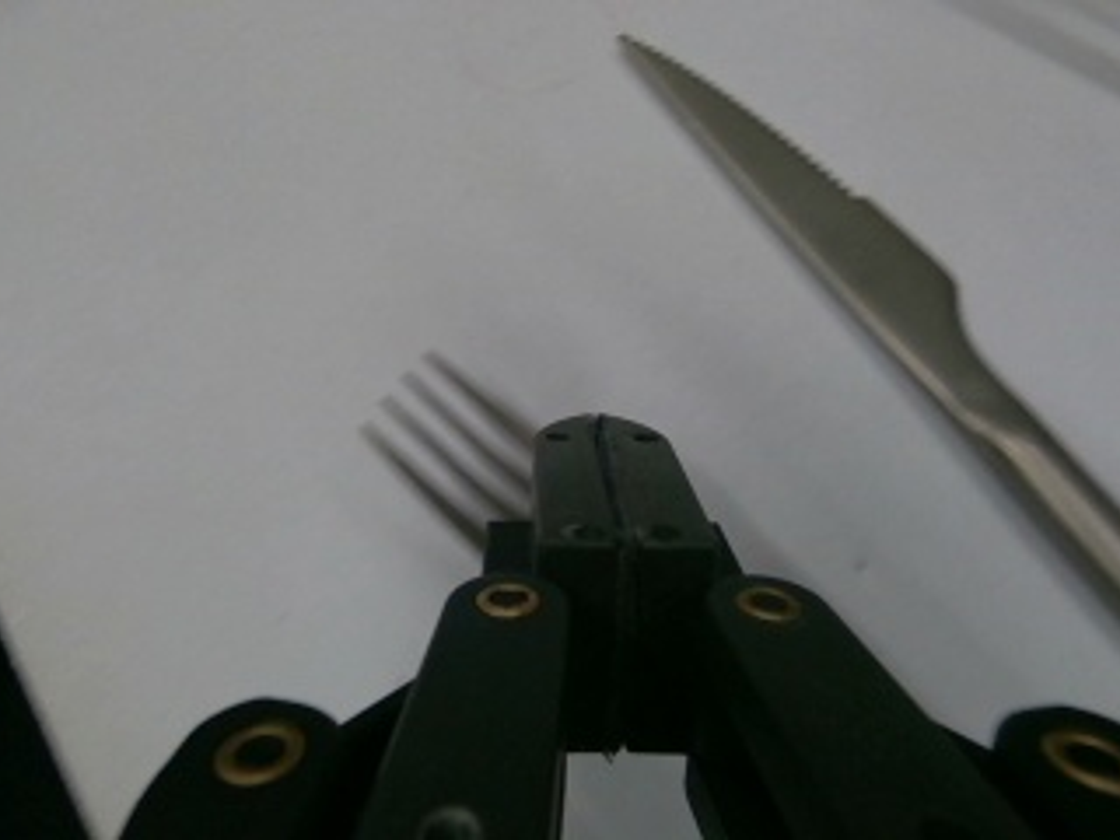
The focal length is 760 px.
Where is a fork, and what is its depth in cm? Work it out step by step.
Location: (484, 463)
Edges: (416, 493), (505, 404)
Size in pixels = √((505 − 416)² + (493 − 404)²) = 126 px
True size ≈ 2.3 cm
Depth = focal length × true size ÷ size in pixels = 760 × 2.3 ÷ 126 = 13.9 cm
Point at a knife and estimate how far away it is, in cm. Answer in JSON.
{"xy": [876, 271], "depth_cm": 14.7}
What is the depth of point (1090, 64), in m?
0.16
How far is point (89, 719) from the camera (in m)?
0.13
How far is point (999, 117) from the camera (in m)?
0.16
